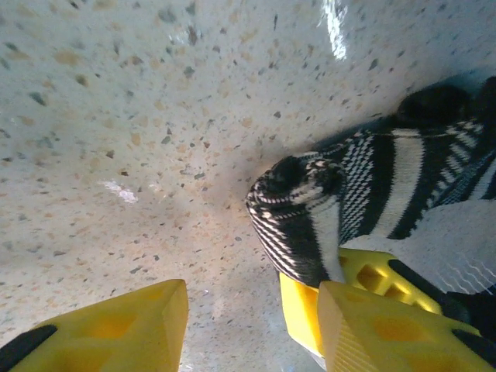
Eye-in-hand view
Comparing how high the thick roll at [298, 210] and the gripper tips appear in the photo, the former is higher.
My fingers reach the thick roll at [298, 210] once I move 1.5 cm right, 2.2 cm up and 1.5 cm forward.
